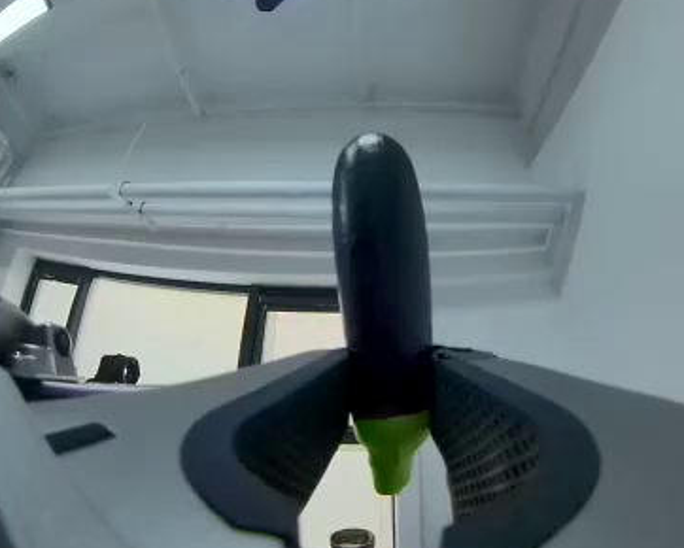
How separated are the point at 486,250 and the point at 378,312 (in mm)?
1863

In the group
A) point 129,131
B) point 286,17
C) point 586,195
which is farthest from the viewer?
point 129,131

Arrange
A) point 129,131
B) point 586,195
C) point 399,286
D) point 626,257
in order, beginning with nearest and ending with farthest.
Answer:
point 399,286, point 626,257, point 586,195, point 129,131

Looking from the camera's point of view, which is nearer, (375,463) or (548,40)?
(375,463)

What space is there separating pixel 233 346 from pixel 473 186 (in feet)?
5.857

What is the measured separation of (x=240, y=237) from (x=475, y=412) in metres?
1.961

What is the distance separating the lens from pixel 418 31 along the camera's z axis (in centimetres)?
148.8

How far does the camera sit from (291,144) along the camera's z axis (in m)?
2.011

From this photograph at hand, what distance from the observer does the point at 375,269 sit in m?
0.112

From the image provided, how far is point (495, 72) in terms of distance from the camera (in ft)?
5.547

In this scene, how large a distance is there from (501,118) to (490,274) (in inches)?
55.70

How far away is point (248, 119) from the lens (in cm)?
214.5

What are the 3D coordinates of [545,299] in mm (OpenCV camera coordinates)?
(1275, 215, 1564)

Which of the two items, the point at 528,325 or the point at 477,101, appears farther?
the point at 477,101

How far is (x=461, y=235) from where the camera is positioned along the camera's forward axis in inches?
68.22

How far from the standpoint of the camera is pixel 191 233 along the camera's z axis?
1911 mm

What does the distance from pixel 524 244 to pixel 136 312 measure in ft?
9.501

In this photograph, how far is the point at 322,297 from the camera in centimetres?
197.0

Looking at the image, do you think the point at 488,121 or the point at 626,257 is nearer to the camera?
the point at 626,257

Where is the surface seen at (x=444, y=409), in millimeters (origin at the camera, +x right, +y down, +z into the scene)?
(38, 54, 106)

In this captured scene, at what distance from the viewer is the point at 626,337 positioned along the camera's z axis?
0.944 meters

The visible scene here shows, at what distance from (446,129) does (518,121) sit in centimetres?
70.5

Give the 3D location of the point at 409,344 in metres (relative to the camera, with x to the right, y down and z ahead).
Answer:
(0.026, 0.029, 0.112)
